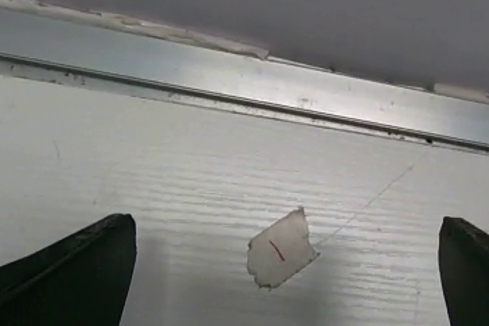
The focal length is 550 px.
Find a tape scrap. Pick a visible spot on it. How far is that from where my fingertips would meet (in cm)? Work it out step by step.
Where the fingertips would meet: at (283, 229), depth ≈ 14.9 cm
Tape scrap: at (281, 249), depth ≈ 21.0 cm
Ahead = object depth - fingertip depth = 21.0 - 14.9 = 6.1 cm
Right of the fingertips ≈ -0.3 cm
Down from the fingertips ≈ 1.5 cm
Straight-line distance = √(ahead² + right² + down²) = √(6.1² + (-0.3)² + 1.5²) = 6.3 cm
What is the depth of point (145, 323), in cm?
19.8
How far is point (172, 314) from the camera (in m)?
0.200
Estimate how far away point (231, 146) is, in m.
0.215
